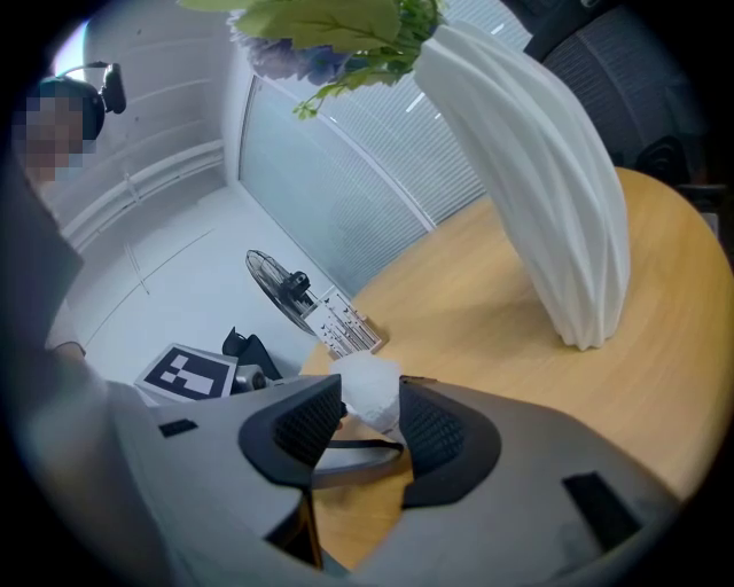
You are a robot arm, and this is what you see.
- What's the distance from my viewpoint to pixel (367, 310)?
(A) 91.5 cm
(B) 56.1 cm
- (B) 56.1 cm
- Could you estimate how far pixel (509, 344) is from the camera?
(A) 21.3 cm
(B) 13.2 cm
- (B) 13.2 cm
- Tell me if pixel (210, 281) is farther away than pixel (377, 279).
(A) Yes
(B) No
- (A) Yes
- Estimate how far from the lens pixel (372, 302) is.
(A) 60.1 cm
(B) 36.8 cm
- (A) 60.1 cm
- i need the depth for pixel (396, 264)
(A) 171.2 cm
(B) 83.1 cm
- (B) 83.1 cm
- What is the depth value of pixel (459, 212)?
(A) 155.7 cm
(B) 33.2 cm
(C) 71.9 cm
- (C) 71.9 cm
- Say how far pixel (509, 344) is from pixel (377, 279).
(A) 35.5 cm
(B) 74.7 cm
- (B) 74.7 cm
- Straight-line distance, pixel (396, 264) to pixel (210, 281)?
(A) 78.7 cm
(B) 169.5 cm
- (B) 169.5 cm
